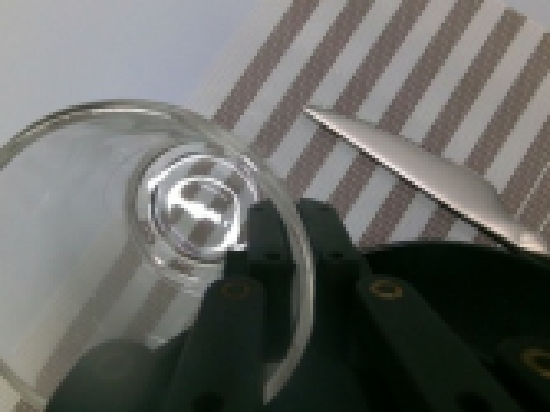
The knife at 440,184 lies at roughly 18.2 cm from the camera.
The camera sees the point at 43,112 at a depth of 17.6 cm.
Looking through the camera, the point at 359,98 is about 18.6 cm away.
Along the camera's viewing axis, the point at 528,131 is 19.0 cm out.
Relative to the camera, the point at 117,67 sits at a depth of 17.9 cm.
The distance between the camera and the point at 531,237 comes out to 18.0 cm.
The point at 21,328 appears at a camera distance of 16.7 cm.
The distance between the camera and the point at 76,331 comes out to 16.8 cm.
